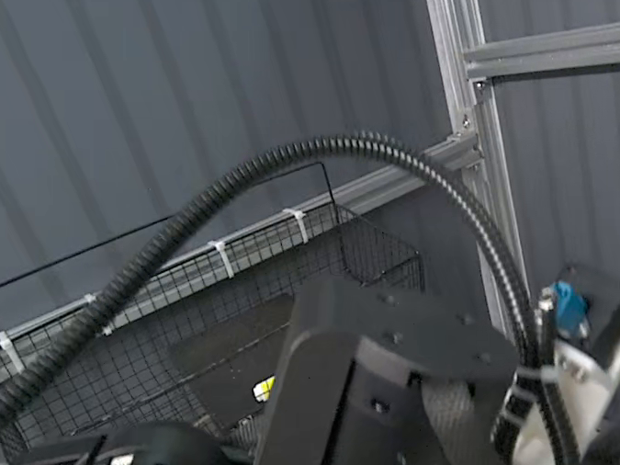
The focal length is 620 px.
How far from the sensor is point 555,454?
0.697 feet

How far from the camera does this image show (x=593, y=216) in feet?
2.311

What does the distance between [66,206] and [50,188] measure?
0.018 meters

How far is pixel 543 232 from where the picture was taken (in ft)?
2.597

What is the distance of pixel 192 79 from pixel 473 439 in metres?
0.549

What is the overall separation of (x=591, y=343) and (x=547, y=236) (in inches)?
23.60

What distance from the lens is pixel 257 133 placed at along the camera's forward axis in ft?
2.283

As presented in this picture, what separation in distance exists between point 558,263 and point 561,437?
2.043 ft

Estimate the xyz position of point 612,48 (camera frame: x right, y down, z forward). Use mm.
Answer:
(299, -170, 592)

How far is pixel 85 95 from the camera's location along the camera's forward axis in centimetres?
62.5

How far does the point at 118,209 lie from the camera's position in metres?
0.641

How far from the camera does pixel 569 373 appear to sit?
22.5 cm

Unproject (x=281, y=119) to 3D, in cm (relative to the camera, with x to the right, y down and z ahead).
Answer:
(-2.2, -10.8, 70.5)

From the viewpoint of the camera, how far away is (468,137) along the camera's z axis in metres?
0.791

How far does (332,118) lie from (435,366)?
23.12 inches

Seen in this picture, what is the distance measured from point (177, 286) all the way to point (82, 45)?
0.209 m

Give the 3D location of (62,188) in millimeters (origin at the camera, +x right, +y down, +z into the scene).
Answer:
(-208, -29, 621)

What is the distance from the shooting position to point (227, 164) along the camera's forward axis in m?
0.683
